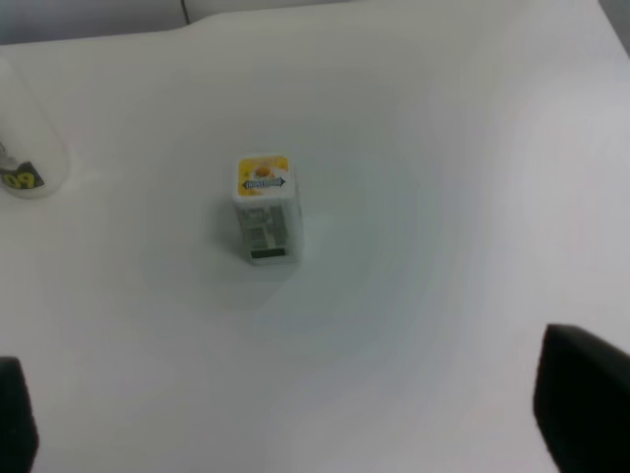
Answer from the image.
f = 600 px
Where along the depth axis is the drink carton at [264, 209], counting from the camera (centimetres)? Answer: Looks like 39.0 cm.
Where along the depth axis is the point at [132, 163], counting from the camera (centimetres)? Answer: Looks like 51.2 cm.
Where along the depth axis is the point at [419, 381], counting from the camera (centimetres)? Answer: Looks like 38.9 cm.
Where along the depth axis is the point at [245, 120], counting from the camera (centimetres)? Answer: Looks like 53.7 cm.
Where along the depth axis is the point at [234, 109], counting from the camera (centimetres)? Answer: Looks like 54.5 cm.
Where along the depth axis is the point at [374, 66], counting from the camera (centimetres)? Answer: Looks like 57.1 cm.
